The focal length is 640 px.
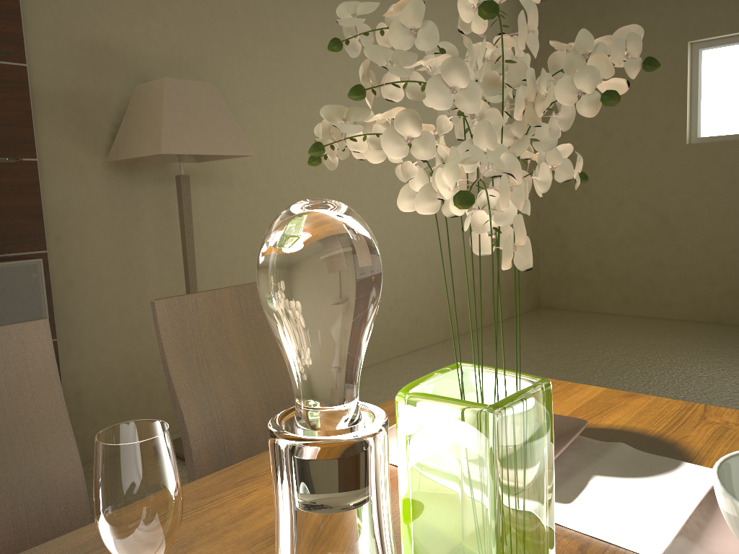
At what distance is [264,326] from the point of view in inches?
64.1

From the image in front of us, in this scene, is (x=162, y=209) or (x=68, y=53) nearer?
(x=68, y=53)

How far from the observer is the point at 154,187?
3.29 m

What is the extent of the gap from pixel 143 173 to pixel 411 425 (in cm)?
298

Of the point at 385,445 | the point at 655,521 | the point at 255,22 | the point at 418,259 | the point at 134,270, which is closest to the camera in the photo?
the point at 385,445

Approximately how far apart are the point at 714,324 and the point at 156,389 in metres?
4.56

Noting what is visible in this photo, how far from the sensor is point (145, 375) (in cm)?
331

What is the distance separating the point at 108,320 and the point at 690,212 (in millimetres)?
4741

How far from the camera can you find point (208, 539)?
2.73 ft

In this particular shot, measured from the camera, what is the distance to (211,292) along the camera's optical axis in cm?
152

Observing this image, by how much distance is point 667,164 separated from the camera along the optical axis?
557cm

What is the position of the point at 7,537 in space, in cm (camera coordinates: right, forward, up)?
(-63, 111, -45)

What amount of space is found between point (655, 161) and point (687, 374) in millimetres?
2316

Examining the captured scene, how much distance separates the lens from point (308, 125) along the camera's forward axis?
4.06 m

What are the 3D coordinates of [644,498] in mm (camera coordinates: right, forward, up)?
(377, 875, -304)

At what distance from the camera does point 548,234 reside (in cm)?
640

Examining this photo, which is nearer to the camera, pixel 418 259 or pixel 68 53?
pixel 68 53

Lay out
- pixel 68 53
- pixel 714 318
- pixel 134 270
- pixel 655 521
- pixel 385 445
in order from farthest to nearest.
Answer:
pixel 714 318 → pixel 134 270 → pixel 68 53 → pixel 655 521 → pixel 385 445

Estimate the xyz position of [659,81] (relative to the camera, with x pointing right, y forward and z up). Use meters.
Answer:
(2.51, 5.53, 1.69)

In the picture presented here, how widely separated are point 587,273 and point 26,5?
5077 millimetres

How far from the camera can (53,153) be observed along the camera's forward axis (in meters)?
2.91

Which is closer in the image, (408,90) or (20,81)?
(408,90)

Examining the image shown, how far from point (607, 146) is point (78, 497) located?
568 cm
